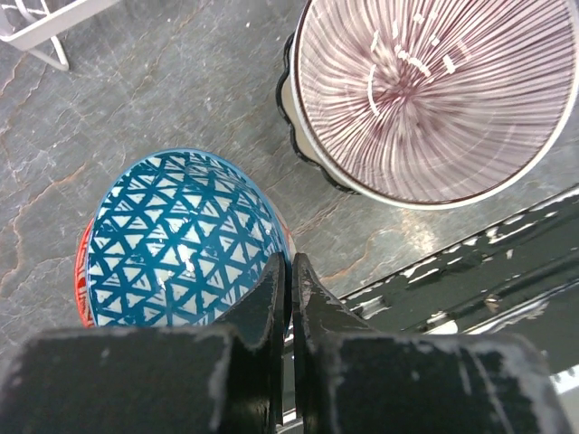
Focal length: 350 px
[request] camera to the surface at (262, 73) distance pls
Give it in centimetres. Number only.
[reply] 26.8
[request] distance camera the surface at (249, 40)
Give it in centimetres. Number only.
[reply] 26.9
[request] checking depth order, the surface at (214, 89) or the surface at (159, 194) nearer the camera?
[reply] surface at (159, 194)
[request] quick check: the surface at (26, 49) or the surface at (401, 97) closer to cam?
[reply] surface at (401, 97)
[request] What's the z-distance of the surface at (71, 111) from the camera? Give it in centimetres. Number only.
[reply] 28.0
